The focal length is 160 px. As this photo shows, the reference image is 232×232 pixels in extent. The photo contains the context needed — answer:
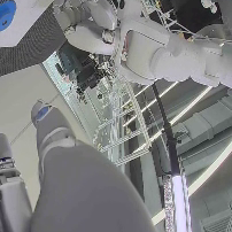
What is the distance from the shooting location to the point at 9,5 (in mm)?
199

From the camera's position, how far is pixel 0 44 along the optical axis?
11.42 inches

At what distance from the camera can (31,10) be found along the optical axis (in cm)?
29.5

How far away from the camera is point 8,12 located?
199 mm
